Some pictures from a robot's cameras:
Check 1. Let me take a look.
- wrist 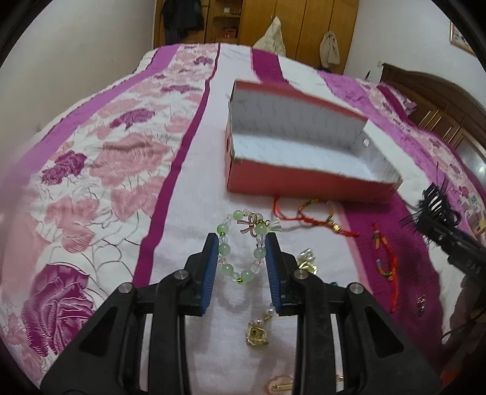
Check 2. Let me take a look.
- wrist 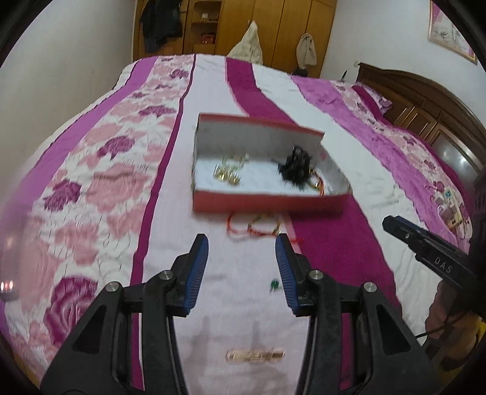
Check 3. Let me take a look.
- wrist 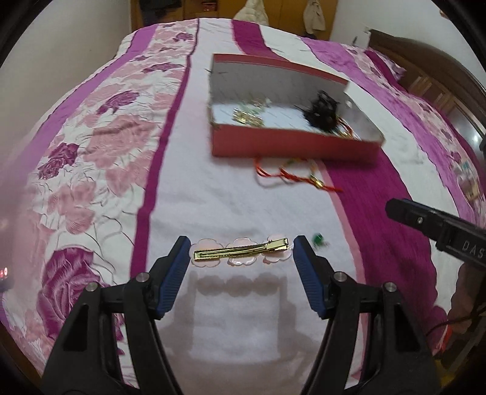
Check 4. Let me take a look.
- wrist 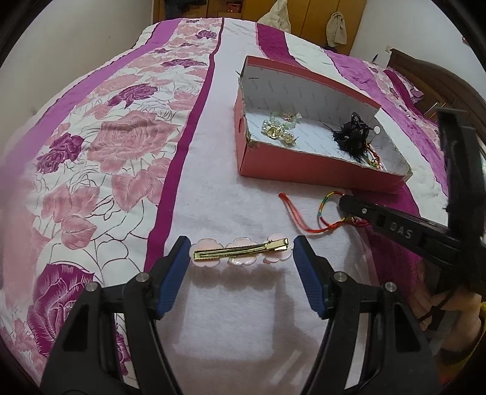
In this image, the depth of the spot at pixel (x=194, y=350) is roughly 4 inches.
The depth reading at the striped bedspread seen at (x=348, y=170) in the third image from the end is 17 inches.
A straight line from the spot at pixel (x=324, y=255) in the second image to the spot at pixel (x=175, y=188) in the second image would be 10 inches long.
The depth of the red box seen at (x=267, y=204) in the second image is 10 inches.
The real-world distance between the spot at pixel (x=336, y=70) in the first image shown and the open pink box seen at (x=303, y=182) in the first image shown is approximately 115 inches.
